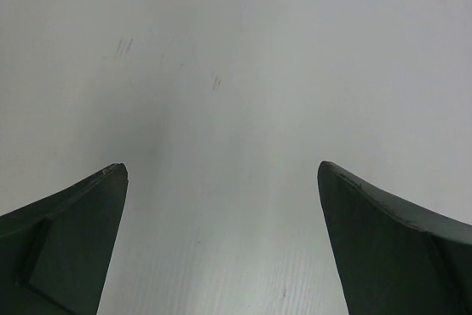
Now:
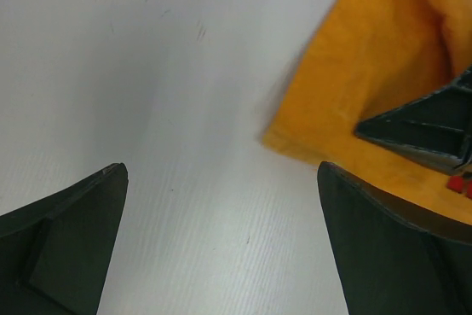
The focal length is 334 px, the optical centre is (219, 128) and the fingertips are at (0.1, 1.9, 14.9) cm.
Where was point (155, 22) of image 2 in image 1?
[172, 76]
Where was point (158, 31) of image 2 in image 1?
[175, 83]
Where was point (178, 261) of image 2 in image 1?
out of view
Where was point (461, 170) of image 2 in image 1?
out of view
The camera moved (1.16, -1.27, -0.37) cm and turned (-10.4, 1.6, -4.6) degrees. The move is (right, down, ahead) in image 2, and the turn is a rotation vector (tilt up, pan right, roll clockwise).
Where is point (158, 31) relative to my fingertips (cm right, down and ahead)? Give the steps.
Same point in image 1: (175, 83)
Lens distortion: small
Corrected for the turn = (175, 83) rotated by (10.4, -1.6, 4.6) degrees = (170, 15)
Parallax in y = 15 − 31 = -16 px
Pixels from centre = 15 − 128 = -113 px
Depth = (focal length × move down − pixels from centre × move ahead) ÷ parallax = (334 × (-1.27) − (-113) × (-0.37)) ÷ (-16) = (-424.18 − 41.81) ÷ (-16) = -465.99 ÷ (-16) = 29.1 cm
Right of the camera = (x − centre x) × depth ÷ focal length = (158 − 219) × 29.1 ÷ 334 = -5.3 cm
Down from the camera = (y − centre y) × depth ÷ focal length = (31 − 128) × 29.1 ÷ 334 = -8.5 cm
From the fingertips = (right, down, depth) − fingertips = (-5.3, -8.5, 29.1) − (0.1, 1.9, 14.9) = (-5.4, -10.4, 14.2) cm
Between the fingers? no
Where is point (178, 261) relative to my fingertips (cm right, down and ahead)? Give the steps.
Same point in image 1: out of view, so can't triangulate
Depth by eye ≈ 29.3 cm
Right of the camera = (x − centre x) × depth ÷ focal length = (178 − 219) × 29.3 ÷ 334 = -3.6 cm
Down from the camera = (y − centre y) × depth ÷ focal length = (261 − 128) × 29.3 ÷ 334 = 11.7 cm
From the fingertips = (right, down, depth) − fingertips = (-3.6, 11.7, 29.3) − (0.1, 1.9, 14.9) = (-3.7, 9.8, 14.4) cm
Between the fingers? no
